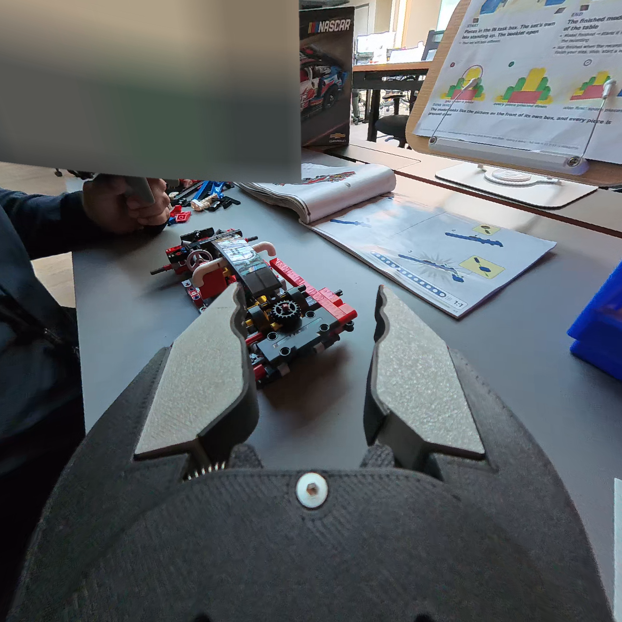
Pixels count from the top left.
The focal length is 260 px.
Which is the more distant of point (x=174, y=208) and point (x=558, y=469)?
Point (x=174, y=208) sits farther back.
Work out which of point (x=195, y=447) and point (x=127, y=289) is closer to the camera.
Closer: point (x=195, y=447)
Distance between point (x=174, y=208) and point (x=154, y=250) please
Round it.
Somewhere around 0.13 m.
